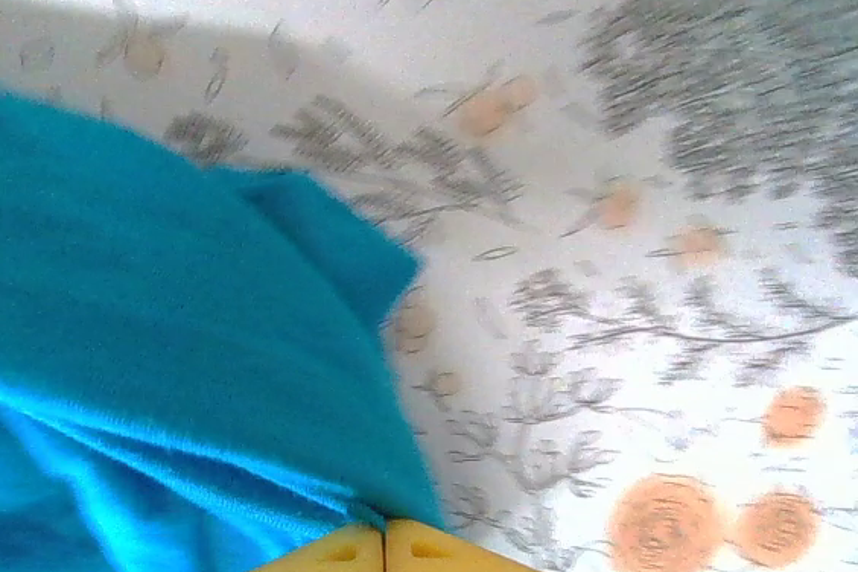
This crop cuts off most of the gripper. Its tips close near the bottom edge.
Operator: How far is the fingertip position from the blue cloth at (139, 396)?
Options: 0.6 in | 3.0 in | 1.8 in | 1.1 in
Robot: 1.8 in
